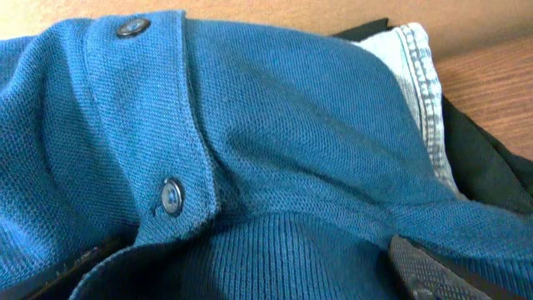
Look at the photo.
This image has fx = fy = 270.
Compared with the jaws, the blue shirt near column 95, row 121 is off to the left.
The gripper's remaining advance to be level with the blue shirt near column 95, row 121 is 1.8 centimetres.
